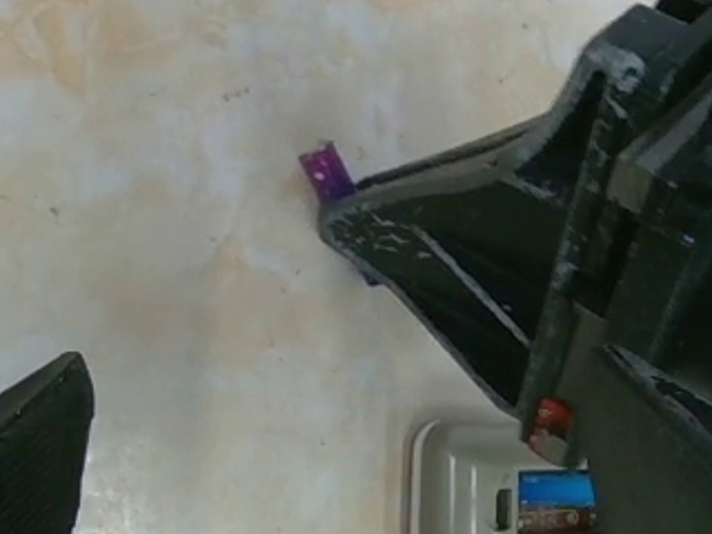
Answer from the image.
What distance separates pixel 366,495 from the camera?
=> Somewhere near 0.278 meters.
How far back from the lens is pixel 285,212?
=> Depth: 0.269 meters.
Which is farther away in this picture, pixel 339,208 or pixel 5,363?
=> It's pixel 339,208.
